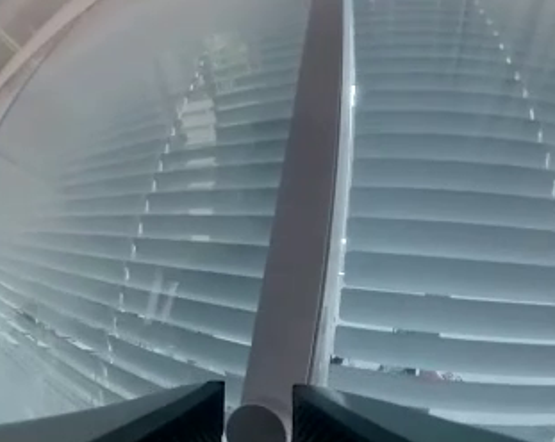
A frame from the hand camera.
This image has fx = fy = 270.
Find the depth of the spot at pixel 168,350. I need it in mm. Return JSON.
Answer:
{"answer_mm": 182}
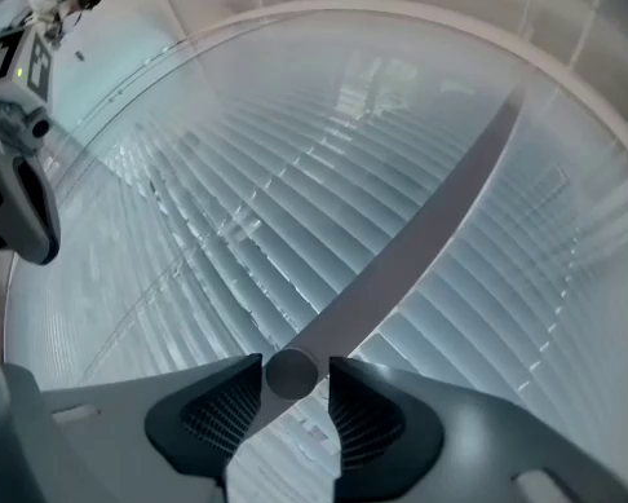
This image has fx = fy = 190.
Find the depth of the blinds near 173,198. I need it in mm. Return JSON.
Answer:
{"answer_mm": 248}
